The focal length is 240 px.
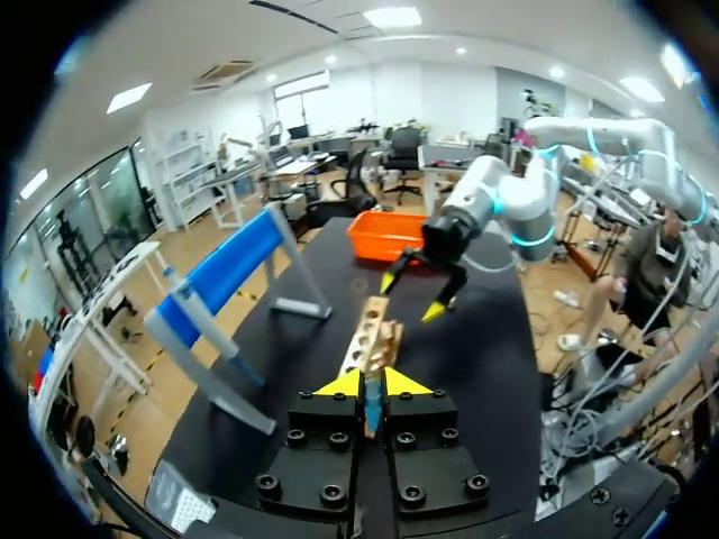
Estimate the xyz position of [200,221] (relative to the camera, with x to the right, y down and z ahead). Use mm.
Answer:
(-3119, -1089, 3430)

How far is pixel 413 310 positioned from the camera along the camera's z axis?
544 mm

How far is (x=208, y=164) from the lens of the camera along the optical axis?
348.3 cm

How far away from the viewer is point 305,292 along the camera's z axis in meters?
0.613

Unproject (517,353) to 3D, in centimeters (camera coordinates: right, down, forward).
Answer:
(30.6, 15.1, 42.0)

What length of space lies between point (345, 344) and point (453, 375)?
22.6 cm

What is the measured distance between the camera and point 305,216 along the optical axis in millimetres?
2662

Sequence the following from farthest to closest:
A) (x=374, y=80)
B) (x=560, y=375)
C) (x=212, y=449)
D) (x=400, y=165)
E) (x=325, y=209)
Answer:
1. (x=374, y=80)
2. (x=400, y=165)
3. (x=325, y=209)
4. (x=560, y=375)
5. (x=212, y=449)

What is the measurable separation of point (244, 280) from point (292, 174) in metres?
1.856

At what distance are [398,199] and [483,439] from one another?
302.3 centimetres

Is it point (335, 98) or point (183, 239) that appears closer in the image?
point (183, 239)

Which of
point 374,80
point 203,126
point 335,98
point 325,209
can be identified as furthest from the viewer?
point 335,98

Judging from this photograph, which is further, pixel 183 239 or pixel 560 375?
pixel 183 239

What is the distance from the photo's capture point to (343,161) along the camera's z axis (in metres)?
4.822

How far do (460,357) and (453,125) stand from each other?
5.125 m

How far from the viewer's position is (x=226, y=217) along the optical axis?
11.036 ft

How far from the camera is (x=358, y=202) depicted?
1633mm

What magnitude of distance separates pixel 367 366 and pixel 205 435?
1.190ft

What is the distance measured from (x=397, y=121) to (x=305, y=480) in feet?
17.932

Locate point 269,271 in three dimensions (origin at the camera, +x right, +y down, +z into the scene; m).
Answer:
(-0.229, -0.023, 0.498)

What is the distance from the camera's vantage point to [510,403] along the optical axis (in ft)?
1.114

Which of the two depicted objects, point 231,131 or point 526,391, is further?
point 231,131

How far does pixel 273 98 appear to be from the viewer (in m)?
4.630
